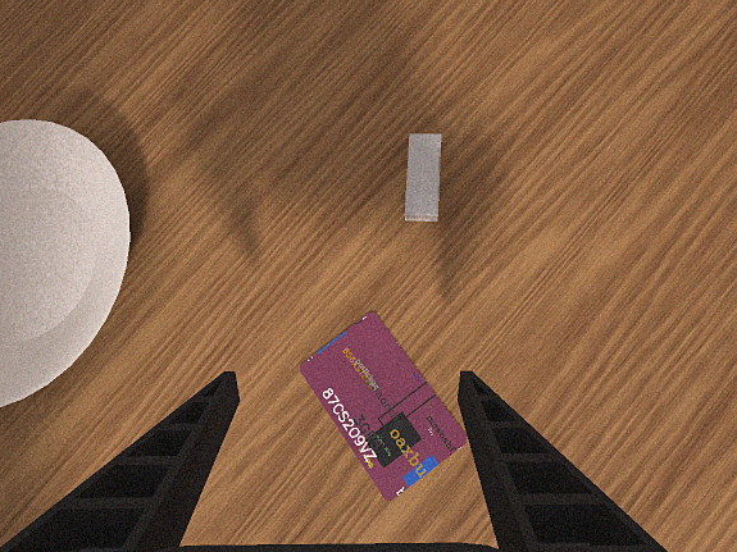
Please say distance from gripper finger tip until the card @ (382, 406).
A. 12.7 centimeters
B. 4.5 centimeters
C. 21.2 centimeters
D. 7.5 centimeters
B.
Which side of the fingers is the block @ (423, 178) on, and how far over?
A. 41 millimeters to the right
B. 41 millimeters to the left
A.
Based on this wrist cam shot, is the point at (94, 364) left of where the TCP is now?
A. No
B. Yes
B.
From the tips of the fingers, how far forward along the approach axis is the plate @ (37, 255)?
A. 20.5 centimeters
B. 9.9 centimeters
B.
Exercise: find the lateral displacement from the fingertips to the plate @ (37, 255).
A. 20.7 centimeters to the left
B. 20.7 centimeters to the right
A.
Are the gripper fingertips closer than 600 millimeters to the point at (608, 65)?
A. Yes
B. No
A.
